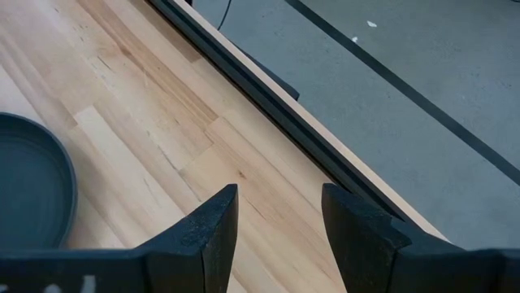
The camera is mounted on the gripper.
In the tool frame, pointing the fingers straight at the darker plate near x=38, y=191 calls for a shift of 0.21 metres to the left and 0.07 metres down.
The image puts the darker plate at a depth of 0.24 metres.
